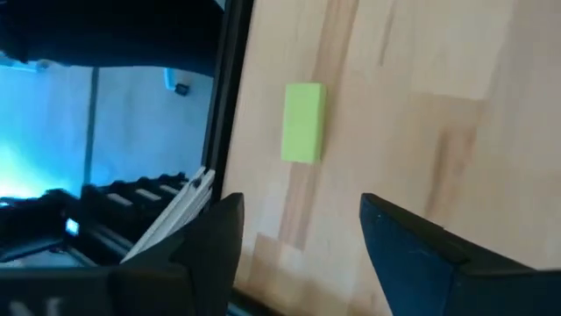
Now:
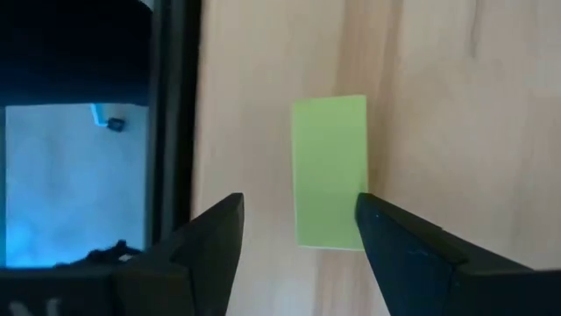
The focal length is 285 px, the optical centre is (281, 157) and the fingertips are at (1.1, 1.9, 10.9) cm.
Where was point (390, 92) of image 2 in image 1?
[339, 82]
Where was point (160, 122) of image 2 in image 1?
[218, 91]
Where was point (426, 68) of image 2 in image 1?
[358, 71]
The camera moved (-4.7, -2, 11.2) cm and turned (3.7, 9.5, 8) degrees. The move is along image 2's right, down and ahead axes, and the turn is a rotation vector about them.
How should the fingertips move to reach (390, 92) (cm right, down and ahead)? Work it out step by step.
Match in image 1: (339, 82)
Lens distortion: small
Without the rotation = (339, 82) rotated by (-3.7, -9.5, -8) degrees = (281, 99)
Shift in x = 281 - 390 = -109 px
Pixels from centre = 281 - 281 = 0 px
Depth = (focal length * move right - pixels from centre * move ahead) / shift = (285 * (-4.7) - 0 * 11.2) / (-109) = (-1339.5 - 0) / (-109) = -1339.5 / (-109) = 12.3 cm
Right of the camera = (x - centre x) * depth / focal length = (390 - 281) * 12.3 / 285 = 4.7 cm
Down from the camera = (y - centre y) * depth / focal length = (92 - 157) * 12.3 / 285 = -2.8 cm
From the fingertips = (right, down, depth) - fingertips = (4.7, -2.8, 12.3) - (1.1, 1.9, 10.9) = (3.6, -4.7, 1.4) cm
Would closing now pinch that exact spot? no
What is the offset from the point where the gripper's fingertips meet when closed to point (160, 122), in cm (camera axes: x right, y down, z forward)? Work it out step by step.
Match in image 1: (218, 91)
Lens distortion: small
Without the rotation = (218, 91) rotated by (-3.7, -9.5, -8) degrees = (159, 120)
Shift in y = 120 - 122 = -2 px, too small to triangulate
Depth ≈ 16.0 cm
Right of the camera = (x - centre x) * depth / focal length = (160 - 281) * 16.0 / 285 = -6.8 cm
Down from the camera = (y - centre y) * depth / focal length = (122 - 157) * 16.0 / 285 = -2.0 cm
From the fingertips = (right, down, depth) - fingertips = (-6.8, -2.0, 16.0) - (1.1, 1.9, 10.9) = (-7.9, -3.9, 5.1) cm
Would closing now pinch that exact spot? no
